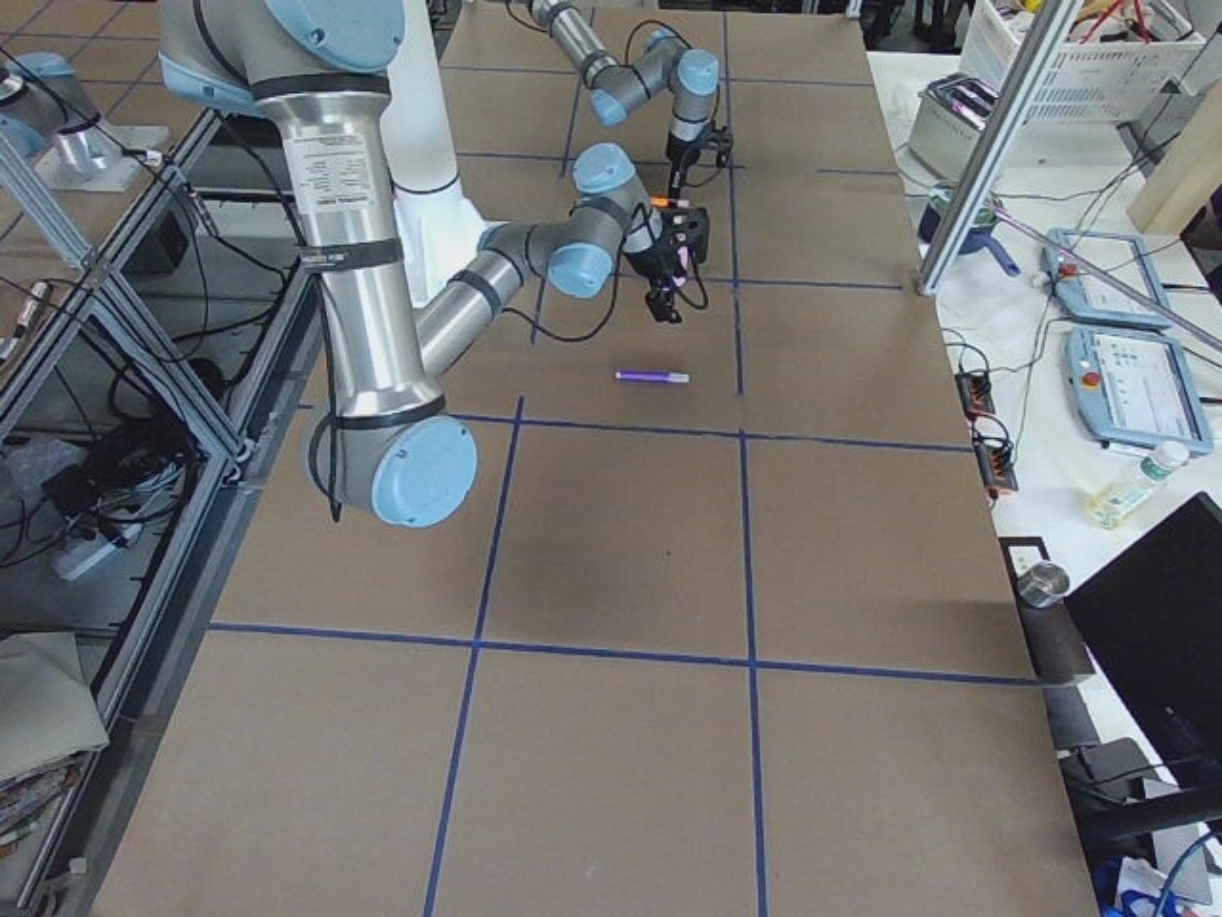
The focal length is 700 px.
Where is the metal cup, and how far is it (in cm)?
(1041, 583), 109.4 cm
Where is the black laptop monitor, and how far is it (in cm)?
(1150, 618), 85.6 cm
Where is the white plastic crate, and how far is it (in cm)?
(1119, 62), 185.6 cm
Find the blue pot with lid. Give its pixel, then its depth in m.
(980, 237), 1.603 m
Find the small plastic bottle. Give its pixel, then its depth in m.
(1110, 505), 1.211 m
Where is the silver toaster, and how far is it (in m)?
(949, 115), 1.739 m
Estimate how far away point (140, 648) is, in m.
1.781
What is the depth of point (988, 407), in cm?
137.5
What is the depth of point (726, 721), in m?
0.960
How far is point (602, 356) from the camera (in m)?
1.342
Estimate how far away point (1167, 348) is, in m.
1.469
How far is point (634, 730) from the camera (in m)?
0.957
